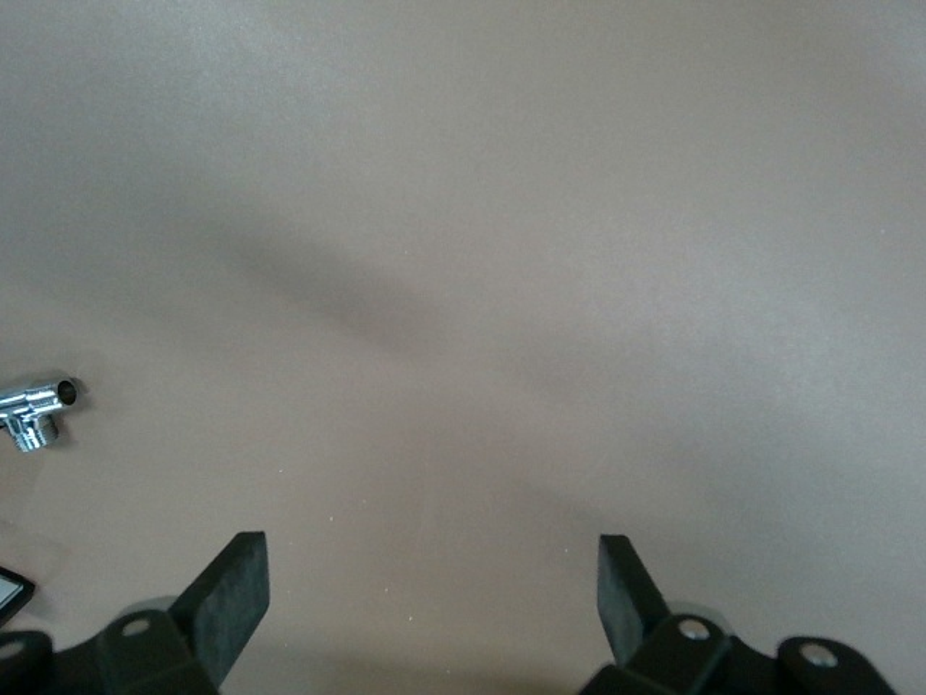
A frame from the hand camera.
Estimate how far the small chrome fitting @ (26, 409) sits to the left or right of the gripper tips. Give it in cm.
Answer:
Left by 23.4cm
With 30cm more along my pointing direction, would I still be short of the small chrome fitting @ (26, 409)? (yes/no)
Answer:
No
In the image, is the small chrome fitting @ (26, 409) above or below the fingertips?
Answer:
Above
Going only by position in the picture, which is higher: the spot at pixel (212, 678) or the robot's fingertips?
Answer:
The robot's fingertips
